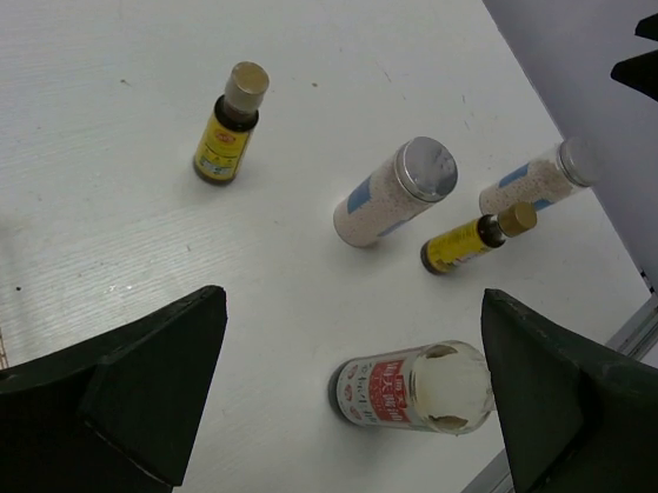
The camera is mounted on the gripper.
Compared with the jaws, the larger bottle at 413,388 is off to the right.
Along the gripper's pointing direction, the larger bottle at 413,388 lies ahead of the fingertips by 48mm.
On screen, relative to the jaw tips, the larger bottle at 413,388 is lower.
